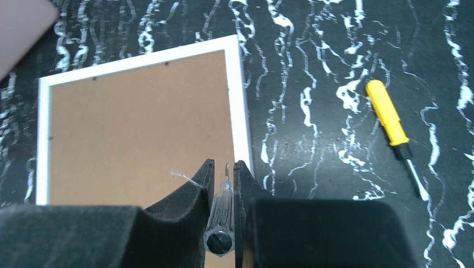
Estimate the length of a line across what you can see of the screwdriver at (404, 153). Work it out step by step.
Physical size ≈ 15.3 cm
Edge pixels: (371, 80), (425, 200)
Apparent size = √((425 − 371)² + (200 − 80)²) = 132 px
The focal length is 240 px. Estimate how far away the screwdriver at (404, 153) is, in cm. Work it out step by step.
Depth = focal length × physical size / apparent size = 240 × 15.3 / 132 = 27.8 cm
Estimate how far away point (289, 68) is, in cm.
33.0
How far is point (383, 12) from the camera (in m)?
0.310
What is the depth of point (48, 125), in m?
0.389
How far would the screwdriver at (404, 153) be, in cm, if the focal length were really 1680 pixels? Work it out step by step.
Depth = focal length × physical size / apparent size = 1680 × 15.3 / 132 = 194.7 cm
